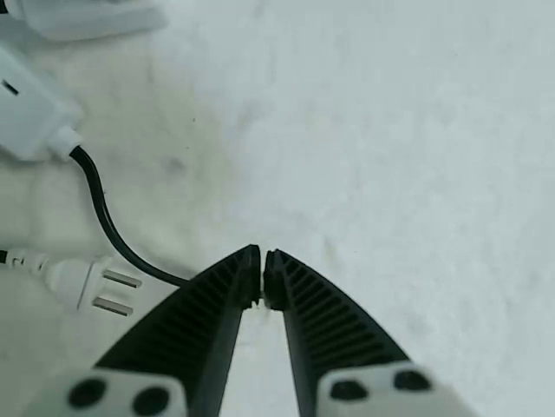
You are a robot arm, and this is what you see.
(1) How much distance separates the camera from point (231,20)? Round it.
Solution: 15 cm
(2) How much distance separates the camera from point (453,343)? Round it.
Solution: 18 cm
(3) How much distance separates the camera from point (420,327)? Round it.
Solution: 17 cm
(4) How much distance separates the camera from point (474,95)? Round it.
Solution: 16 cm
